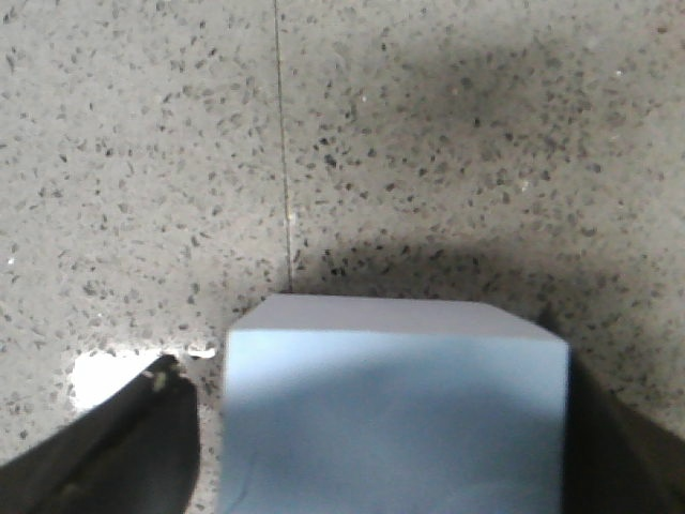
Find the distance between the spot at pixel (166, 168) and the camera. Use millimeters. About 151 millimeters from the camera.
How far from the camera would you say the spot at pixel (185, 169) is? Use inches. That's 6 inches.
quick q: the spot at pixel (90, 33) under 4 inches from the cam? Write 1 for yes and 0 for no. 0
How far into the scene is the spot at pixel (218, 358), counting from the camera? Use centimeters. Looks like 15 centimeters.
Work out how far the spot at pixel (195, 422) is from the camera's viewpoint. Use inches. Its depth is about 5 inches.
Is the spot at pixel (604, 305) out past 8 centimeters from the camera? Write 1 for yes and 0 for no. 1
